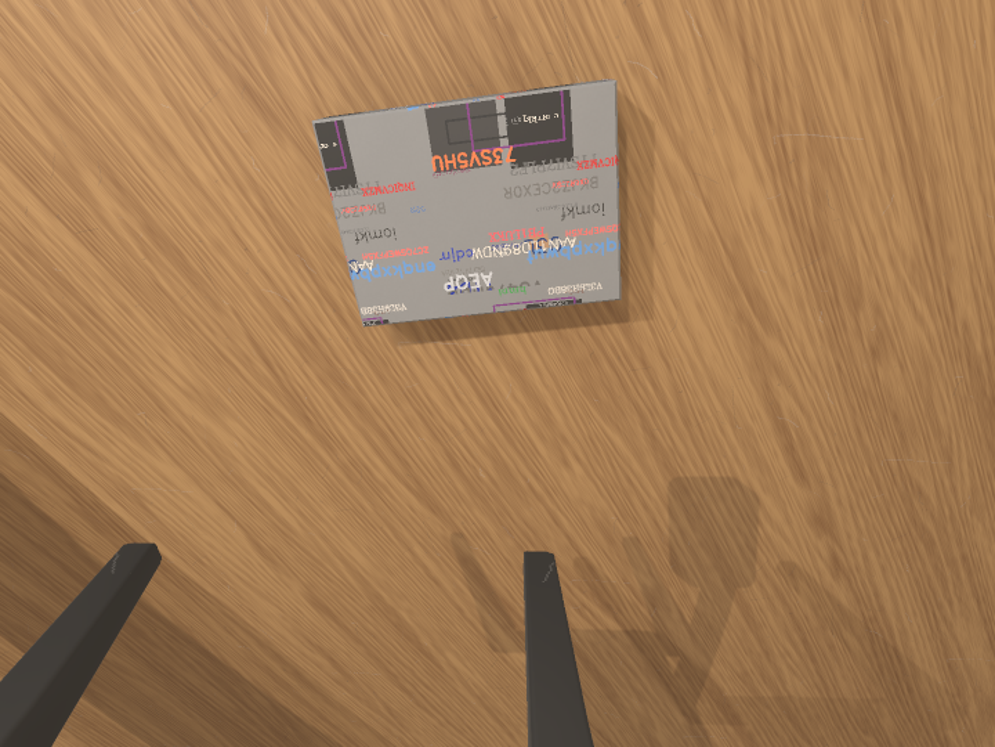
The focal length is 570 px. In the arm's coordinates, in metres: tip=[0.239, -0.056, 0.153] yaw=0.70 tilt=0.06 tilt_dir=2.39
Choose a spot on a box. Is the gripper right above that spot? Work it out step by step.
Box: at (478, 202)
Going straight down, the gripper lands at: (427, 308)
Error right in the image ≈ 0.022 m
Error up in the image ≈ 0.046 m
Image right, in the arm's axes = (cos(yaw), sin(yaw)) = (cos(0.70), sin(0.70)) = (0.765, 0.644)
Image up, in the arm's axes = (-sin(yaw), cos(yaw)) = (-0.644, 0.765)
Move = error right × image right + error up × image up = 0.022 × (0.765, 0.644) + 0.046 × (-0.644, 0.765) = (-0.013, 0.049) m
Goal = tip + move = (0.239, -0.056) + (-0.013, 0.049) = (0.226, -0.007) m
Distance to move = √((-0.013)² + 0.049²) = 0.051 m
Lined up (within 0.02 m)? 0.051 ≥ 0.02, so no
